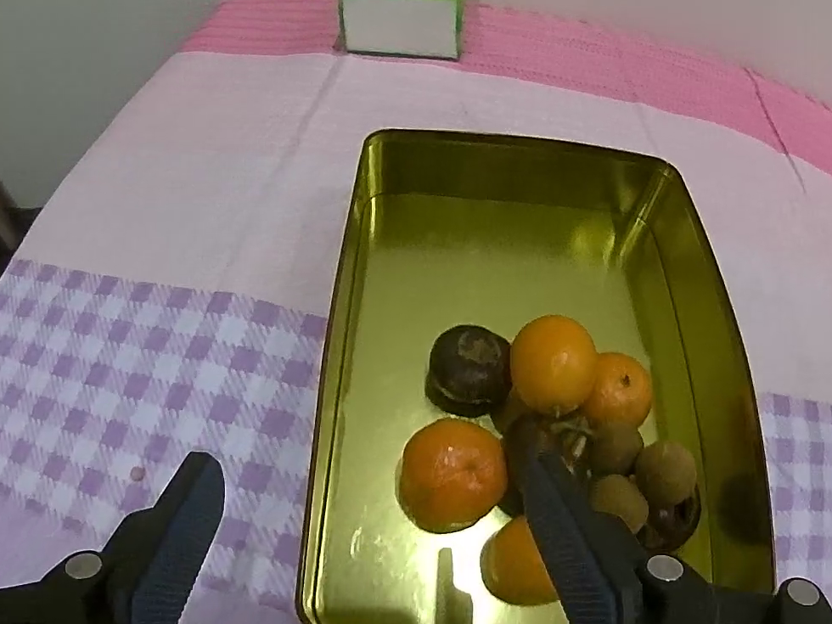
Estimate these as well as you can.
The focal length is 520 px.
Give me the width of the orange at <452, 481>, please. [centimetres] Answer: 3.9
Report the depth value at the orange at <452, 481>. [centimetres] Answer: 17.8
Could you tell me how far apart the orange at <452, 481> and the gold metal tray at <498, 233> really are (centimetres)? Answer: 15.2
